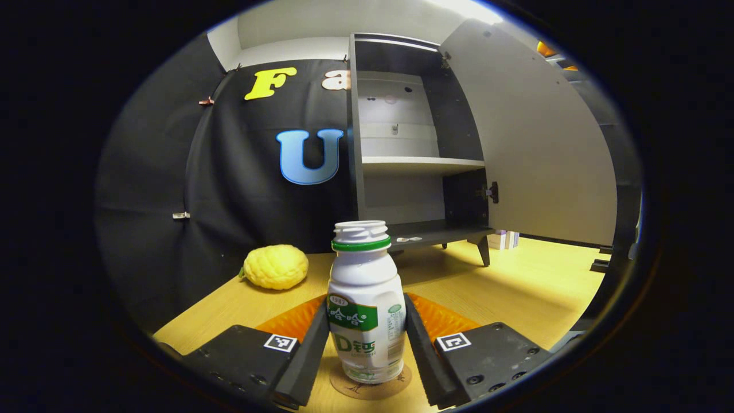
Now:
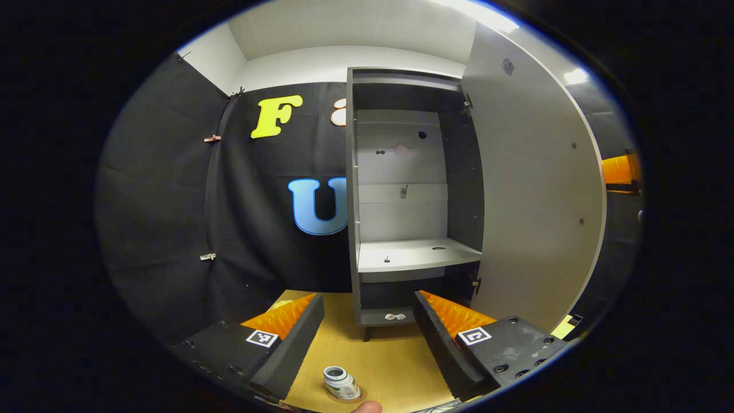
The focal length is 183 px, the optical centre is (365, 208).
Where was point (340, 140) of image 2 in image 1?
[331, 99]
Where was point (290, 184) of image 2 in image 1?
[279, 136]
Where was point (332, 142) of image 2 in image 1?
[323, 101]
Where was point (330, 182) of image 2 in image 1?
[320, 133]
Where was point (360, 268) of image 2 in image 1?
[366, 158]
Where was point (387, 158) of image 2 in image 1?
[378, 104]
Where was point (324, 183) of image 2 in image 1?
[314, 134]
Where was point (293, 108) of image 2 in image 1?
[288, 76]
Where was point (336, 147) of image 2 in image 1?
[327, 104]
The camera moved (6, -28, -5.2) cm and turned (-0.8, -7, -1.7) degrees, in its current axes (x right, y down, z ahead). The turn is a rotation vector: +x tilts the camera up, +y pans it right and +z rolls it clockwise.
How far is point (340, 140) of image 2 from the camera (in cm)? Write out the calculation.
Match in image 1: (331, 99)
Lens distortion: too large to triangulate
Estimated depth ≈ 87.1 cm
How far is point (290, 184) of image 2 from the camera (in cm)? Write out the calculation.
Match in image 1: (279, 136)
Lens distortion: too large to triangulate
Estimated depth ≈ 84.0 cm
